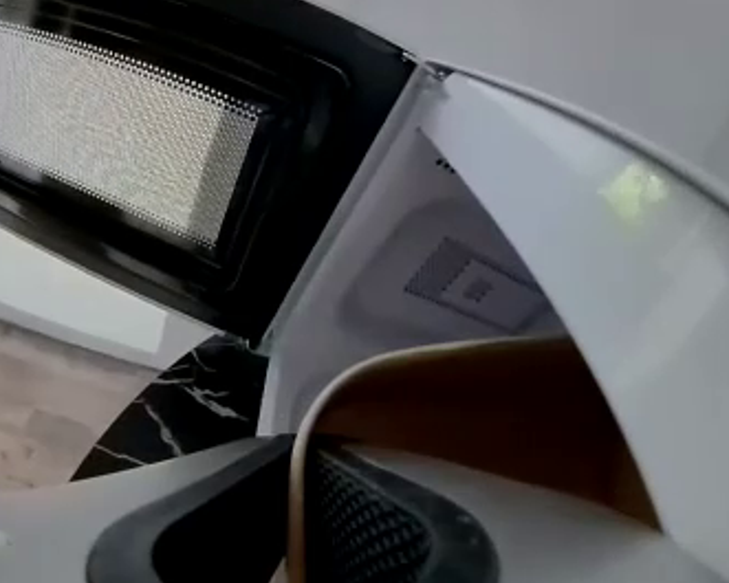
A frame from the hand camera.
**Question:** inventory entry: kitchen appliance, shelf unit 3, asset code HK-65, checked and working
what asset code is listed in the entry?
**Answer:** HK-65

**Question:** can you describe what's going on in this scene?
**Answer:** a gripper is holding a brown, thin-walled item in front of an open white microwave with a black door. there's a black surface with white veins under it, and a light wood-look floor off to the left.

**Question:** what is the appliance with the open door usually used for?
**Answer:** heating up food

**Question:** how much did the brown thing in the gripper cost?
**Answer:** there's no way to tell its price from the photo.

**Question:** Please give distance of the spot at pixel (51, 51) from the point at (474, 410). Use centimeters.
**Answer:** 28.4 cm

**Question:** As seen in the photo, which lies farther from the camera: the point at (474, 410) or the spot at pixel (498, 201)?
**Answer:** The point at (474, 410)

